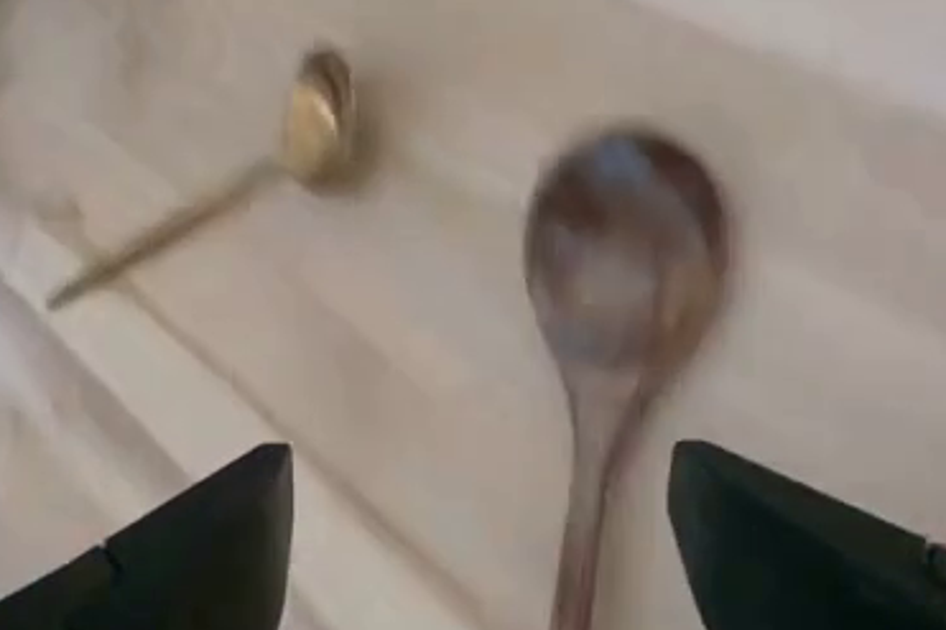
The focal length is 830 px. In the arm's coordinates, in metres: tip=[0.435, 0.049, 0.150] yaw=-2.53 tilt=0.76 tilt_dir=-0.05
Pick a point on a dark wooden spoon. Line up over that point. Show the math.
Dark wooden spoon: pixel (615, 276)
Where the gripper would land: (757, 436)
Offset right in the picture: about -0.030 m
Offset up in the picture: about 0.044 m
Picture right, in the arm's axes = (cos(yaw), sin(yaw)) = (cos(-2.53), sin(-2.53)) = (-0.819, -0.574)
Picture up, in the arm's axes = (-sin(yaw), cos(yaw)) = (0.574, -0.819)
Move = offset right * picture right + offset up * picture up = -0.030 * (-0.819, -0.574) + 0.044 * (0.574, -0.819) = (0.050, -0.019) m
Goal = tip + move = (0.435, 0.049) + (0.050, -0.019) = (0.485, 0.030) m
Distance to move = sqrt(0.050^2 + (-0.019)^2) = 0.053 m
Already lined up (within 0.02 m)? 0.053 >= 0.02, so no
